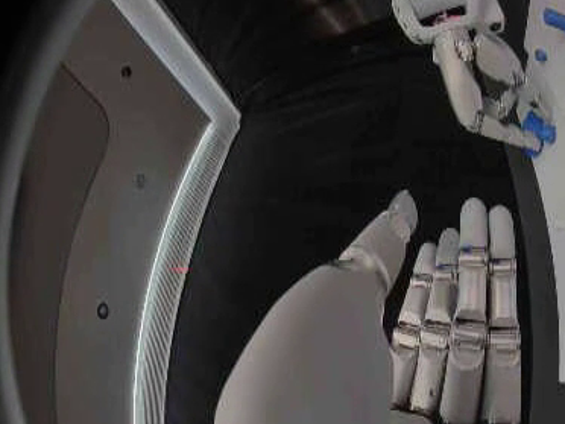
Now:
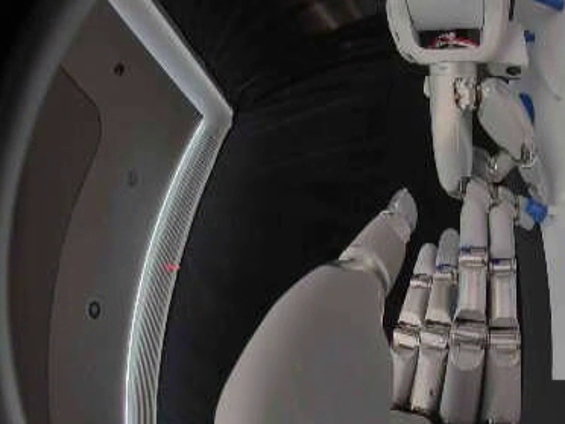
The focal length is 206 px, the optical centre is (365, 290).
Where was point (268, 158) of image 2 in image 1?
[276, 161]
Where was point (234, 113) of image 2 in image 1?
[242, 116]
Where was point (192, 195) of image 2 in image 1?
[200, 197]
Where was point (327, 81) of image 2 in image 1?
[335, 84]
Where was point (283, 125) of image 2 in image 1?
[291, 128]
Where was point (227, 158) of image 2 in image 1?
[235, 161]
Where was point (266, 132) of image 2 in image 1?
[274, 135]
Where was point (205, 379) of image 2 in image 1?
[214, 379]
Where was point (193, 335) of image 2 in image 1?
[202, 336]
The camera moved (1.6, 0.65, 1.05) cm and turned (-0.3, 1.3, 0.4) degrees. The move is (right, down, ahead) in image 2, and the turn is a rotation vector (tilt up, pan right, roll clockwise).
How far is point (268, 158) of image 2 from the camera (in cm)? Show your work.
In image 1: (276, 161)
Lens distortion: too large to triangulate
Depth by eye ≈ 91.2 cm
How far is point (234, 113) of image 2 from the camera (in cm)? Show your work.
In image 1: (242, 116)
Lens distortion: too large to triangulate
Depth by eye ≈ 113.8 cm
